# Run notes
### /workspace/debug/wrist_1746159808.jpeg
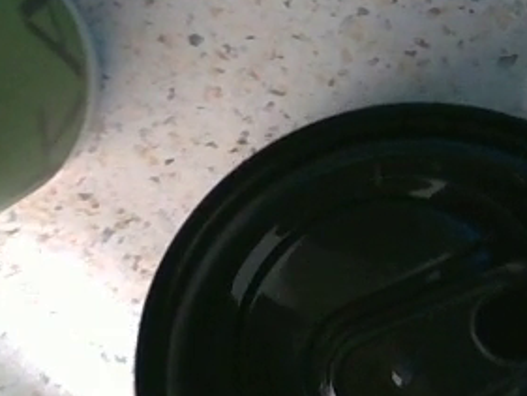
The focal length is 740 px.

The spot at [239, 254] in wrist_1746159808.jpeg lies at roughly 12 centimetres from the camera.
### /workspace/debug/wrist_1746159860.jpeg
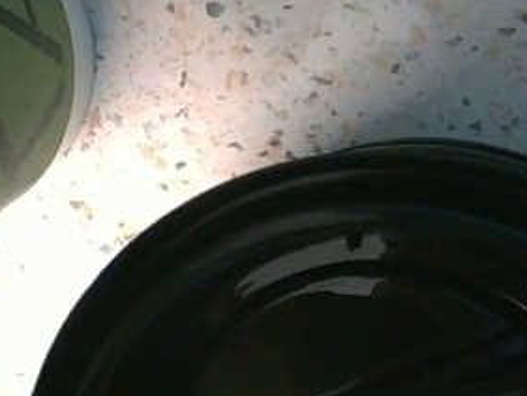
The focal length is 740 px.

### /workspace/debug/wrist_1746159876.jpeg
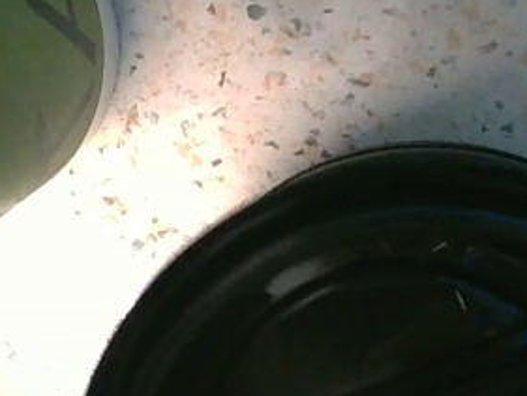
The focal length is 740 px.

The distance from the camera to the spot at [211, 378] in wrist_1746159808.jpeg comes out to 12 centimetres.
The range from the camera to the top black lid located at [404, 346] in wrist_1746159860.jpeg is 10 centimetres.
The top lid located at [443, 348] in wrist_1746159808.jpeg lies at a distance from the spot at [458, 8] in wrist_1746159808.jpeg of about 8 centimetres.
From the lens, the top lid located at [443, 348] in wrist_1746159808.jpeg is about 12 centimetres away.
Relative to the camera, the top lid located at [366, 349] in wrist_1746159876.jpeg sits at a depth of 12 centimetres.
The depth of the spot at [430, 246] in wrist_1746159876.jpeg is 11 centimetres.
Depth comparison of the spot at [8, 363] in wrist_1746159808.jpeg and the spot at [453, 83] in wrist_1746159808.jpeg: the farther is the spot at [8, 363] in wrist_1746159808.jpeg.
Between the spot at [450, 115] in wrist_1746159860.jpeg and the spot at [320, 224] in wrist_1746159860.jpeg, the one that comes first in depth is the spot at [320, 224] in wrist_1746159860.jpeg.
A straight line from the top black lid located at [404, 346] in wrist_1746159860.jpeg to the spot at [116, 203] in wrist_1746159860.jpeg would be 8 centimetres long.
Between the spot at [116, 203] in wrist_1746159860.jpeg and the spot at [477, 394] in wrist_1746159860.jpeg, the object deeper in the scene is the spot at [116, 203] in wrist_1746159860.jpeg.
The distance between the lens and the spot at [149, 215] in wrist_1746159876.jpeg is 16 centimetres.
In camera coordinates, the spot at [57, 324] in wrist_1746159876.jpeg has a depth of 17 centimetres.
